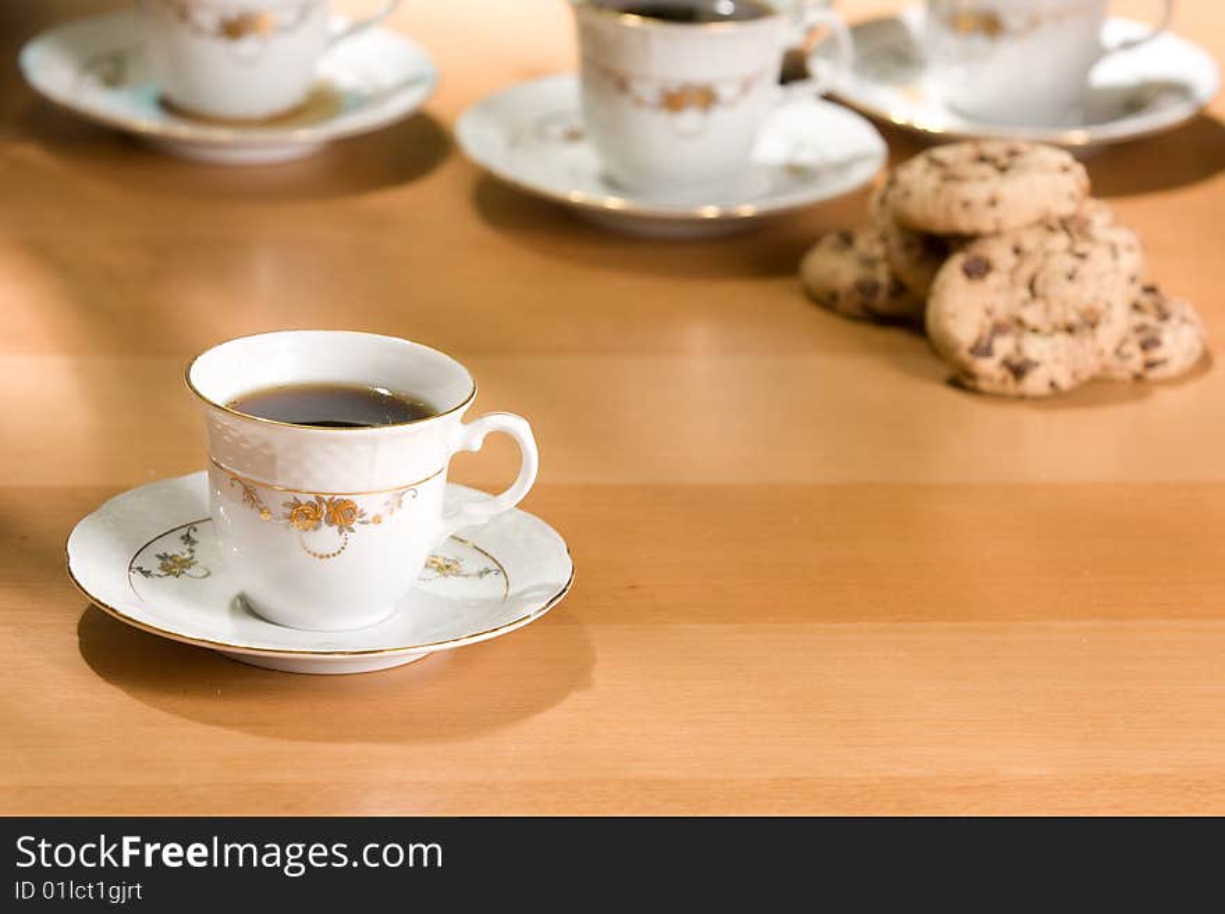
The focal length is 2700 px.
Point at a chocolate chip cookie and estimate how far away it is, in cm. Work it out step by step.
Location: (1036, 303)
Edge pixels: (941, 354), (1139, 245)
Span in the image = √((1139 - 941)² + (354 - 245)²) = 226 px
True span ≈ 7.4 cm
Depth = focal length · true span / span in the image = 2700 · 7.4 / 226 = 88.4 cm
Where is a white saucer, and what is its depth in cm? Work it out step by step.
Location: (206, 607)
Edge pixels: (68, 569), (557, 598)
Span in the image = √((557 - 68)² + (598 - 569)²) = 490 px
True span ≈ 12.8 cm
Depth = focal length · true span / span in the image = 2700 · 12.8 / 490 = 70.5 cm
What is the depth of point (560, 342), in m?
0.908
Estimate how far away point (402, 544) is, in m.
0.692
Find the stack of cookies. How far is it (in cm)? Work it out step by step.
Location: (1007, 271)
Edge pixels: (831, 233), (1202, 338)
Span in the image = √((1202 - 831)² + (338 - 233)²) = 386 px
True span ≈ 12.8 cm
Depth = focal length · true span / span in the image = 2700 · 12.8 / 386 = 89.5 cm
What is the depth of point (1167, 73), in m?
1.136
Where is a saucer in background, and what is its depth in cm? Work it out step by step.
Location: (577, 174)
Edge pixels: (460, 145), (877, 170)
Span in the image = √((877 - 460)² + (170 - 145)²) = 418 px
True span ≈ 16.2 cm
Depth = focal length · true span / span in the image = 2700 · 16.2 / 418 = 104.6 cm
